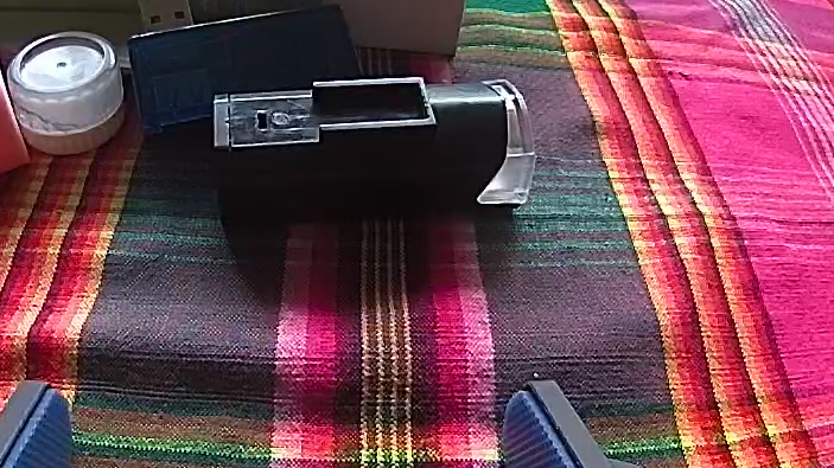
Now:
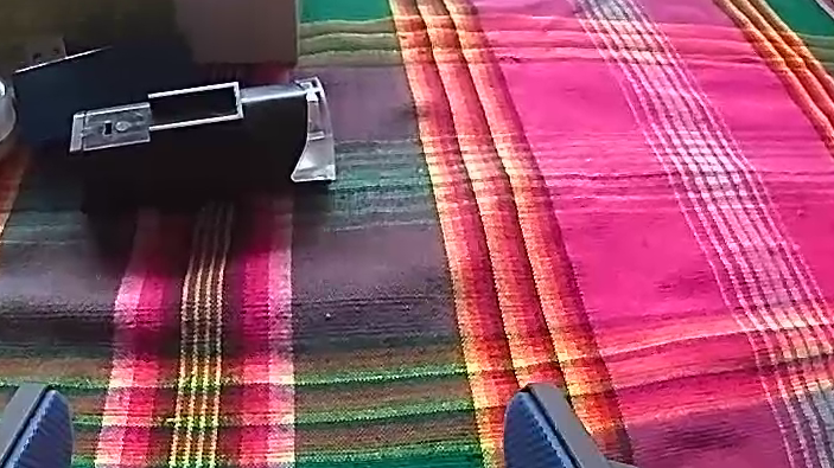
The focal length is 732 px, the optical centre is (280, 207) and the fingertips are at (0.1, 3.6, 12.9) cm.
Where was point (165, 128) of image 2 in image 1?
[339, 128]
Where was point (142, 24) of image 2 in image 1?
out of view
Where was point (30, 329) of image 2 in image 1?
[160, 376]
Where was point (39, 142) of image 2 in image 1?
[156, 127]
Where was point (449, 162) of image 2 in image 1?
[638, 192]
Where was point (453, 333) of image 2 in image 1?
[666, 400]
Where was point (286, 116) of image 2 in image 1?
[483, 125]
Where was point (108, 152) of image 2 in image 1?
[263, 151]
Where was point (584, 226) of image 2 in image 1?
[779, 278]
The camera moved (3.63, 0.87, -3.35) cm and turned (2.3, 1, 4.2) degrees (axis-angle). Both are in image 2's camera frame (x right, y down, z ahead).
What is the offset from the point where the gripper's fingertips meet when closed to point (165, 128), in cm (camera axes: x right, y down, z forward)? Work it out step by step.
Same point in image 1: (339, 128)
Lens distortion: small
Without the rotation = (339, 128) rotated by (-2.3, -1, -4.2) degrees = (321, 154)
Parallax in x = 321 - 165 = 156 px
Pixels from centre = 321 - 280 = 41 px
Depth = (focal length * move right - pixels from centre * move ahead) / parallax = (732 * 3.63 - 41 * (-3.35)) / 156 = (2657.16 - (-137.35)) / 156 = 2794.51 / 156 = 17.9 cm
Right of the camera = (x - centre x) * depth / focal length = (165 - 280) * 17.9 / 732 = -2.8 cm
Down from the camera = (y - centre y) * depth / focal length = (128 - 207) * 17.9 / 732 = -1.9 cm
Offset = (right, down, depth) - fingertips = (-2.8, -1.9, 17.9) - (0.1, 3.6, 12.9) = (-2.9, -5.5, 5.0) cm
Between the fingers? no
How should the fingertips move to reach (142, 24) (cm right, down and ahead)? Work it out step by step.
Same point in image 1: out of view, so can't triangulate
Depth by eye ~ 22.0 cm
Right of the camera ~ -4.3 cm
Down from the camera ~ -5.7 cm
Offset = (right, down, depth) - fingertips = (-4.3, -5.7, 22.0) - (0.1, 3.6, 12.9) = (-4.4, -9.3, 9.1) cm
Between the fingers? no
